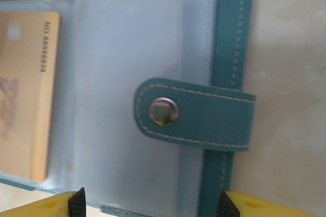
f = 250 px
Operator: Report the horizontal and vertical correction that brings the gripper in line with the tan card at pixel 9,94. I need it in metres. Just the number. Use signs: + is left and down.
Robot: [+0.074, -0.023]
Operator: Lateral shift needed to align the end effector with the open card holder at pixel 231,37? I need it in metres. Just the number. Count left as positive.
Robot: -0.034
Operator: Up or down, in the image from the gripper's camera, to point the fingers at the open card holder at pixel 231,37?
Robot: up
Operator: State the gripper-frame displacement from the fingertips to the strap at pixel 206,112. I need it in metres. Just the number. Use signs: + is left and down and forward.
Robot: [-0.021, -0.031, +0.014]
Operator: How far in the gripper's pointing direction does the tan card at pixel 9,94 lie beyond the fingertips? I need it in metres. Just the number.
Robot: 0.052
